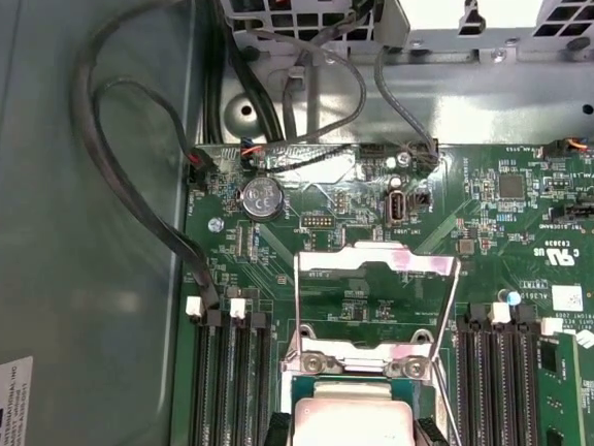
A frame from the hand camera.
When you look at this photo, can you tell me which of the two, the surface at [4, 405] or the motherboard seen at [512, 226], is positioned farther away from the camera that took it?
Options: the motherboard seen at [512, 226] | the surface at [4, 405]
the motherboard seen at [512, 226]
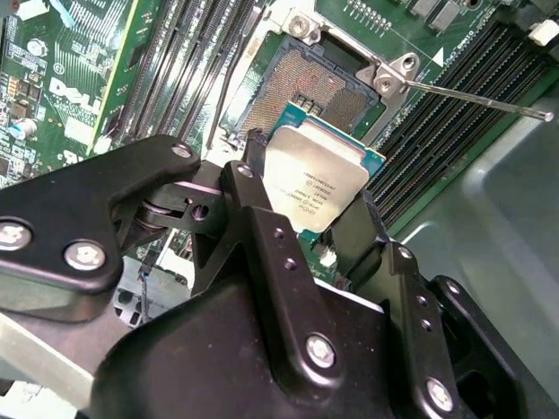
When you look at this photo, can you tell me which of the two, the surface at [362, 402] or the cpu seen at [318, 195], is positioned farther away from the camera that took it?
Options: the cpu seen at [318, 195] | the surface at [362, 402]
the cpu seen at [318, 195]
